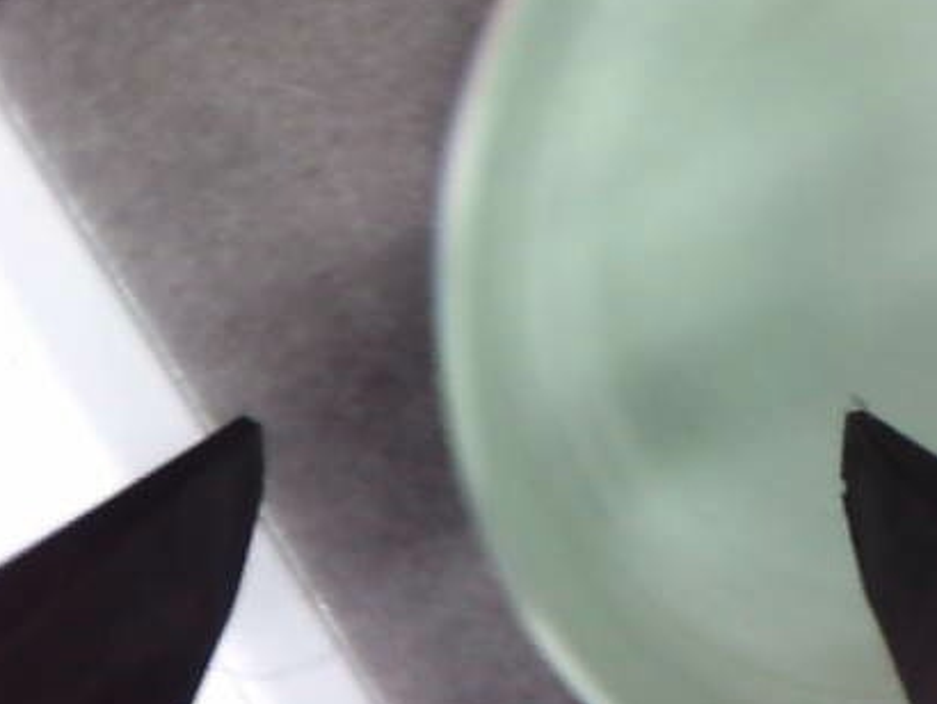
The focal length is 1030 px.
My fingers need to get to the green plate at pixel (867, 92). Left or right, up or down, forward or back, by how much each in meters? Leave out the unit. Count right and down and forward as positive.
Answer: (0.056, -0.023, 0.078)
